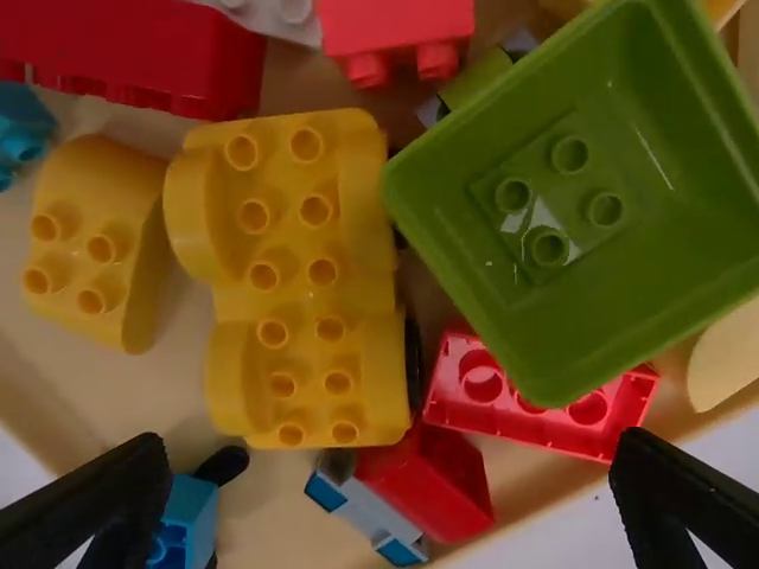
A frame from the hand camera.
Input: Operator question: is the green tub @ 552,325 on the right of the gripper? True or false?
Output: True.
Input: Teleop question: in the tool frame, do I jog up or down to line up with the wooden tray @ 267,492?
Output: Down.
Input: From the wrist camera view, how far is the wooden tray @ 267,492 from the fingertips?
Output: 10cm.
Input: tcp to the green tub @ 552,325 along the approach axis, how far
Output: 3cm.
